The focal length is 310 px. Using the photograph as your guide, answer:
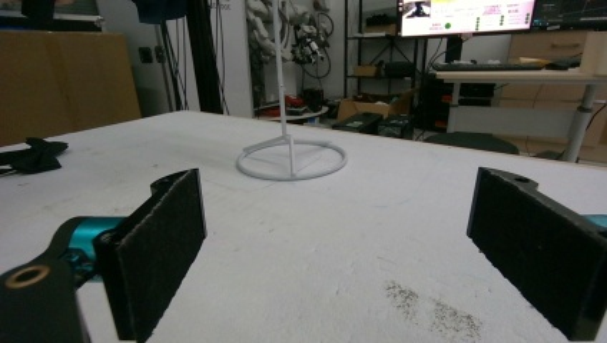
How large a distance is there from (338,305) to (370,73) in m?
3.211

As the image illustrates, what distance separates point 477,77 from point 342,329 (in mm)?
1359

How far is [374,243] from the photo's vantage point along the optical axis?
0.223 m

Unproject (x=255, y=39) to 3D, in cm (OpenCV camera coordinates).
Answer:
(-45.0, -123.3, 290.4)

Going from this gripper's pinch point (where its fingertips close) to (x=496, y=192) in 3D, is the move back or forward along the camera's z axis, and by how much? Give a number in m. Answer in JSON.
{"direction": "back", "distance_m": 0.039}

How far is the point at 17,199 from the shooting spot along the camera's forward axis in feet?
1.021

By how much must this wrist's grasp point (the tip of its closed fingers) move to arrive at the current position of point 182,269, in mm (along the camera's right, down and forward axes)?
(-43, 21, -25)

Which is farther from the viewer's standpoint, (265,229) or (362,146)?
(362,146)

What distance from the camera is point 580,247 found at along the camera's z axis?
0.173 ft

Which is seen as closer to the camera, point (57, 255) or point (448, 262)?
point (57, 255)

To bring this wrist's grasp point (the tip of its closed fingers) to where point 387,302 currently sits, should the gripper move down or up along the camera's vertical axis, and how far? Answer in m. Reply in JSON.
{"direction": "down", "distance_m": 0.067}

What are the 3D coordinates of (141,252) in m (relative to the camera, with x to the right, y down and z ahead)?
(-0.035, 0.018, 0.067)

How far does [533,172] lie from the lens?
328mm

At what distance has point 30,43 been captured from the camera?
1.567 m

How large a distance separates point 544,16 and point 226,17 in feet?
6.731

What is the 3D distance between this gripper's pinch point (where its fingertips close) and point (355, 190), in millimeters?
196

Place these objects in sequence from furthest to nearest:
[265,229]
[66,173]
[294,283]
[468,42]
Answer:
1. [468,42]
2. [66,173]
3. [265,229]
4. [294,283]

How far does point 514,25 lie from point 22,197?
1.820m

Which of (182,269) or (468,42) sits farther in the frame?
(468,42)

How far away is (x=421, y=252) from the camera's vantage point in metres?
0.212

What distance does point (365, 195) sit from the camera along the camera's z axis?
29.4 centimetres

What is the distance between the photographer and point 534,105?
218.5 centimetres

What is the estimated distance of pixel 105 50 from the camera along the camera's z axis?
1859mm

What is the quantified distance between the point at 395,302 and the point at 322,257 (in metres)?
0.056

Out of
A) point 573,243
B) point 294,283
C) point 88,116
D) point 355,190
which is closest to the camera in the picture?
point 573,243

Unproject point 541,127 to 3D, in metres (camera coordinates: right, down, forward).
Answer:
(1.240, -0.224, 1.608)

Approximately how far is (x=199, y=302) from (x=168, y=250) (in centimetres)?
11.5
